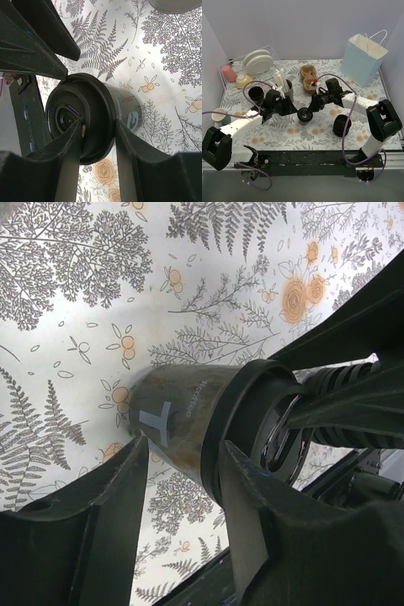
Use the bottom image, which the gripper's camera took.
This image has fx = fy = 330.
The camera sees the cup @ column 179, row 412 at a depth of 7.1 in.
